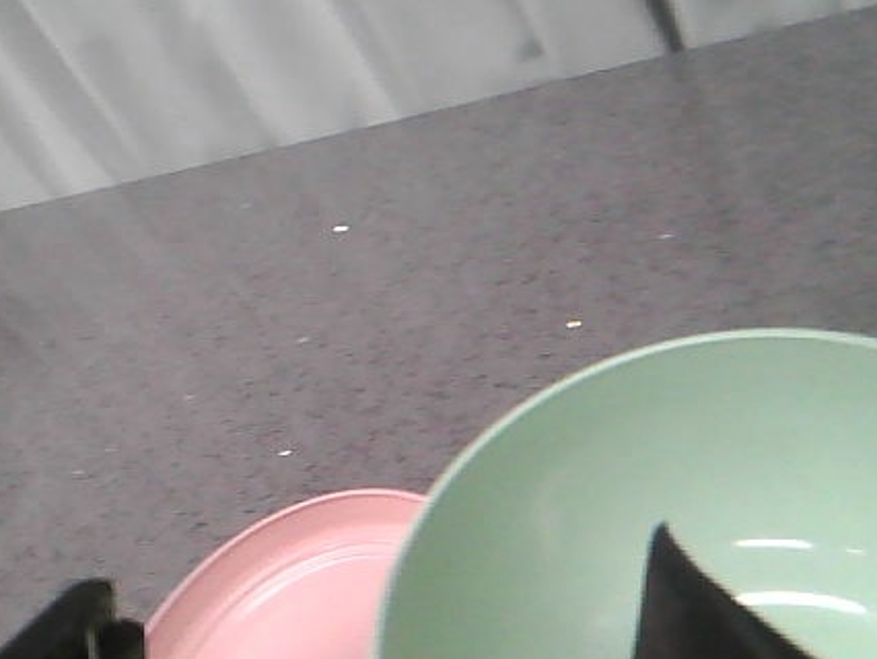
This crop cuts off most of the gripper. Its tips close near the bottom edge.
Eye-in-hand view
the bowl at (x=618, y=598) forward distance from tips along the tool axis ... 216 mm
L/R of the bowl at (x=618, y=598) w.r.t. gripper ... Right
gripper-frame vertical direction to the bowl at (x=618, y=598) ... Down
